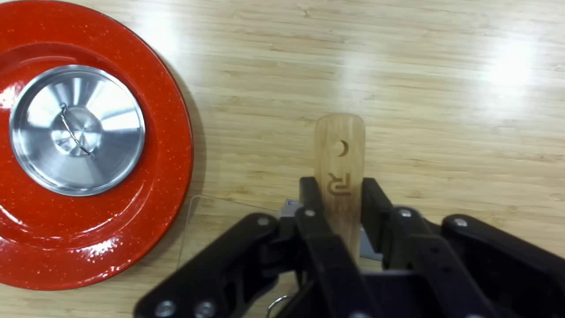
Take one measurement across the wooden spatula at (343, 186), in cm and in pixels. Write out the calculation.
Actual span ~ 2.2 cm
Opposite edges: (318, 185), (361, 187)
Span in the image = sqrt((361 - 318)**2 + (187 - 185)**2) = 43 px
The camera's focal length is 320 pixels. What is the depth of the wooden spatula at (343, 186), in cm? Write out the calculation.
Distance = focal length * actual span / span in the image = 320 * 2.2 / 43 = 16.4 cm
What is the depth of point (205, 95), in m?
0.311
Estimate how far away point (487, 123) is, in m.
0.325
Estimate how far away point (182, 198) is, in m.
0.291
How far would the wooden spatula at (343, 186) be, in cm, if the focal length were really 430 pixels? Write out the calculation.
Distance = focal length * actual span / span in the image = 430 * 2.2 / 43 = 22.0 cm
